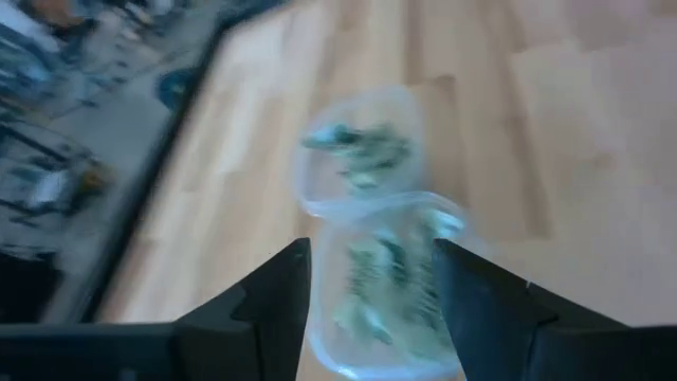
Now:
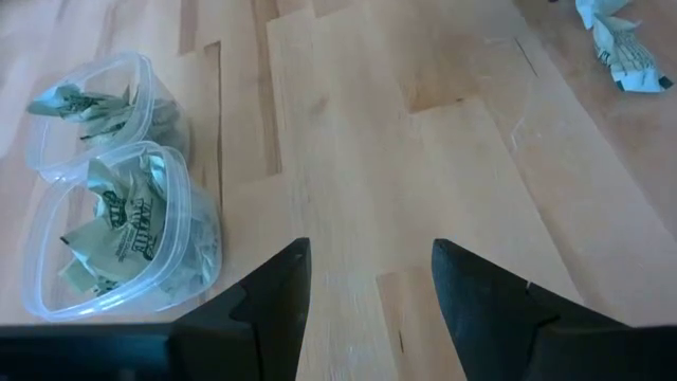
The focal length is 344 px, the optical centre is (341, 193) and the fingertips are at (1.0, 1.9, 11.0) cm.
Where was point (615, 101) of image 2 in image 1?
out of view
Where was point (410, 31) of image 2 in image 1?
out of view
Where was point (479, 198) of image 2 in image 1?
out of view
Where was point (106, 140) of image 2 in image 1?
[371, 180]
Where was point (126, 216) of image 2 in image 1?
[408, 273]
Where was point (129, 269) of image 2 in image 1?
[417, 337]
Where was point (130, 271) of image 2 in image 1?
[418, 340]
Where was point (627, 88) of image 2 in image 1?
out of view
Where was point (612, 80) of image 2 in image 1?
out of view
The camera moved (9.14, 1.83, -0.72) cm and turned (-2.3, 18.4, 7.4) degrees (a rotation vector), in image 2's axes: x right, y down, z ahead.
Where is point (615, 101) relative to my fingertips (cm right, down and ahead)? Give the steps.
Same point in image 1: out of view, so can't triangulate
Estimated depth ≈ 18.2 cm
Right of the camera ≈ 14.7 cm
Down from the camera ≈ -5.0 cm
From the fingertips = (right, down, depth) − fingertips = (14.7, -5.0, 18.2) − (1.0, 1.9, 11.0) = (13.7, -6.9, 7.2) cm
Between the fingers? no
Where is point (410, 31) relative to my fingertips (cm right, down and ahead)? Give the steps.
Same point in image 1: out of view, so can't triangulate
Estimated depth ≈ 24.4 cm
Right of the camera ≈ 5.0 cm
Down from the camera ≈ -11.6 cm
From the fingertips = (right, down, depth) − fingertips = (5.0, -11.6, 24.4) − (1.0, 1.9, 11.0) = (4.0, -13.5, 13.4) cm
Between the fingers? no
